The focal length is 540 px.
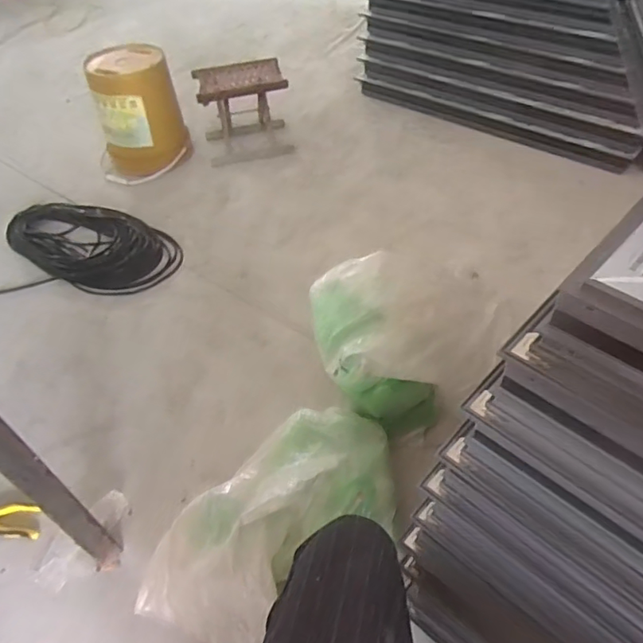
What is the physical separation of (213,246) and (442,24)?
1.164m

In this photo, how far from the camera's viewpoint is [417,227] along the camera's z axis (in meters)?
1.706

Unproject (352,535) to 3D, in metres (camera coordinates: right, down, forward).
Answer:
(0.036, 0.247, 0.611)

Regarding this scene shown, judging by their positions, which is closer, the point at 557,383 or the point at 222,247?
the point at 557,383

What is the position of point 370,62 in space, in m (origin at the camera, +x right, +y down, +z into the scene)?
(0.194, -1.010, 2.152)

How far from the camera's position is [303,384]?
127.1 centimetres

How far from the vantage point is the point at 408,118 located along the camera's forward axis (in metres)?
2.141

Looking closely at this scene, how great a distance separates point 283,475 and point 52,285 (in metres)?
0.991

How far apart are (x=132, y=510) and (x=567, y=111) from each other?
181.5 centimetres

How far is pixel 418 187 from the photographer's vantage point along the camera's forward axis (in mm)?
1852

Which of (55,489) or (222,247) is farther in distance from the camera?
(222,247)

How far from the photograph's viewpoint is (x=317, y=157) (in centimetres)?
200.9

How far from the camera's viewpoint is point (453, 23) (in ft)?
6.389

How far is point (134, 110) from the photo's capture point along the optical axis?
1819 millimetres

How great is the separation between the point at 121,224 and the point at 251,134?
62.2 centimetres

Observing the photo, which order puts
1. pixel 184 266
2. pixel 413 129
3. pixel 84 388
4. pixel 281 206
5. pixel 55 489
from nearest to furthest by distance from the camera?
pixel 55 489, pixel 84 388, pixel 184 266, pixel 281 206, pixel 413 129

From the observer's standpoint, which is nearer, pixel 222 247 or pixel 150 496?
pixel 150 496

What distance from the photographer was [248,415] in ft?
4.027

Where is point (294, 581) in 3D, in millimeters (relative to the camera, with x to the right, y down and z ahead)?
(-29, 288, 589)

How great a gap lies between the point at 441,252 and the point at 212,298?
2.254ft

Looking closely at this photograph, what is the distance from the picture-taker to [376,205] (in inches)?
69.69

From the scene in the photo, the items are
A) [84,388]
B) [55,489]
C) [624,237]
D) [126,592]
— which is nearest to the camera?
[624,237]

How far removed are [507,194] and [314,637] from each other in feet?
5.328
